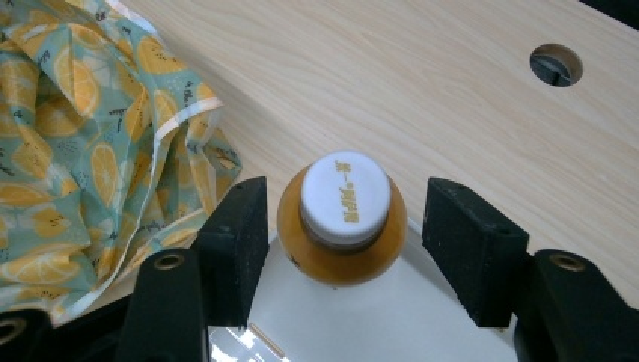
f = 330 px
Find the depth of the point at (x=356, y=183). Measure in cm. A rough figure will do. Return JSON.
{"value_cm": 11}
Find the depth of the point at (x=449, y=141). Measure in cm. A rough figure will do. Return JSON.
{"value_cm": 30}
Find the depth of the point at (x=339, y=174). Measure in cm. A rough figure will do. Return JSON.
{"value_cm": 11}
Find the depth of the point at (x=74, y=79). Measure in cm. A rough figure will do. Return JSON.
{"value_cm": 25}
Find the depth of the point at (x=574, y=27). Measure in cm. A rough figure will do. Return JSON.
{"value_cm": 33}
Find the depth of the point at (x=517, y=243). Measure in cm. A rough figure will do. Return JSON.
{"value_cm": 7}
